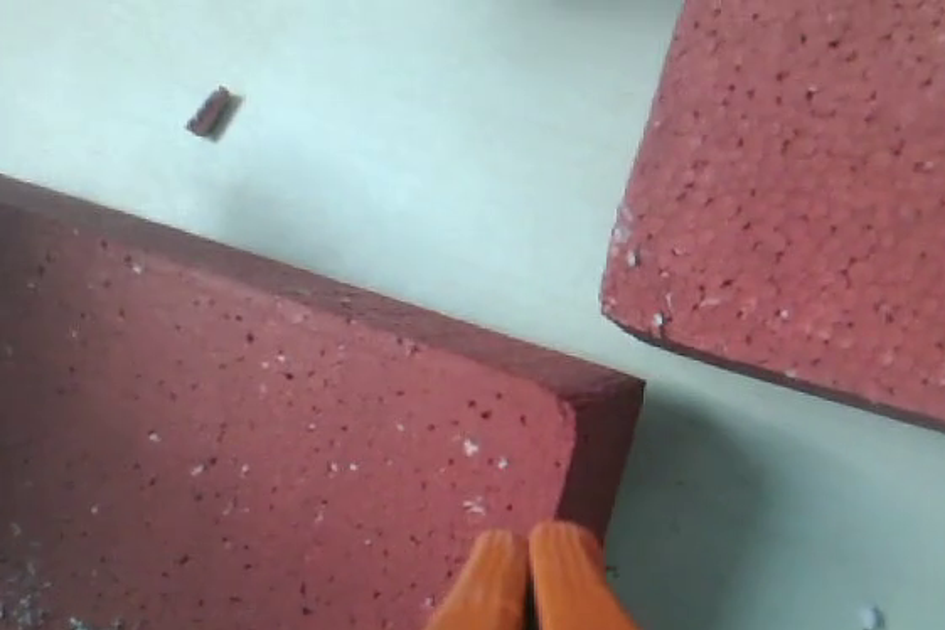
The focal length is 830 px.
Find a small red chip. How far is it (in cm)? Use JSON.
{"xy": [209, 110], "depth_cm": 26.4}
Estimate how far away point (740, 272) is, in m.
0.162
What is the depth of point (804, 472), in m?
0.203
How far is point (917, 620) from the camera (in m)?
0.193
